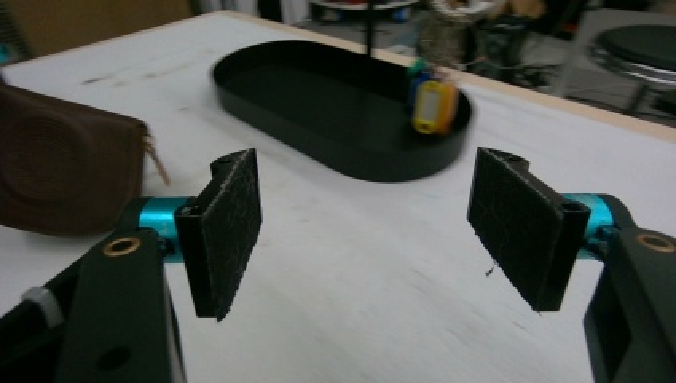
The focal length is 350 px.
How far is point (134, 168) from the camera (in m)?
0.235
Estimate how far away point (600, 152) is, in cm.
30.1
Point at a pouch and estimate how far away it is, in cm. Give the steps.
Location: (64, 174)
Endpoints: (42, 232), (82, 104)
Size in pixels = sqrt((82 - 42)**2 + (232 - 104)**2) = 134 px
Actual size ~ 8.5 cm
Depth = focal length * actual size / size in pixels = 350 * 8.5 / 134 = 22.2 cm
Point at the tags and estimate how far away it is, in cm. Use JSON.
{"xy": [431, 102], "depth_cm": 29.0}
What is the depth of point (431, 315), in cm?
19.1
